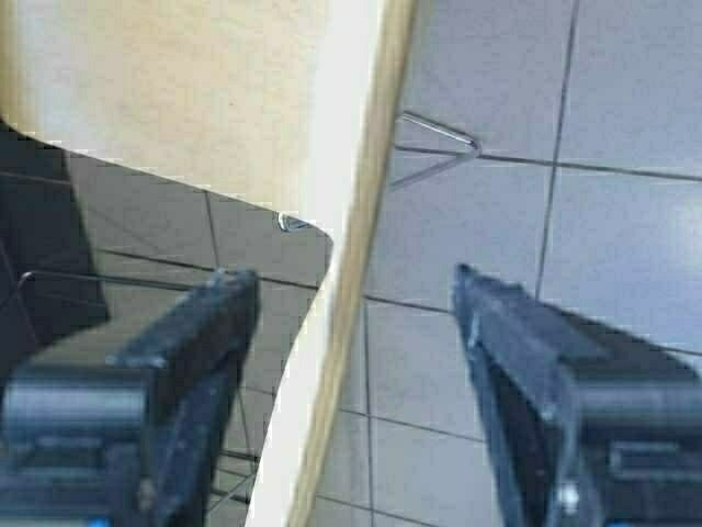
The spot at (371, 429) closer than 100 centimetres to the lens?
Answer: no
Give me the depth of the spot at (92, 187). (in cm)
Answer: ~125.3 centimetres
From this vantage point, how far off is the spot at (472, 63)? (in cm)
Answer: ~102.2 centimetres
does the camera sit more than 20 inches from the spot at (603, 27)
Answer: yes
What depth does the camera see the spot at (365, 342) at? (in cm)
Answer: ~132.9 centimetres
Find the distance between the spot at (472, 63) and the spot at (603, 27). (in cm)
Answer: ~18.7 centimetres
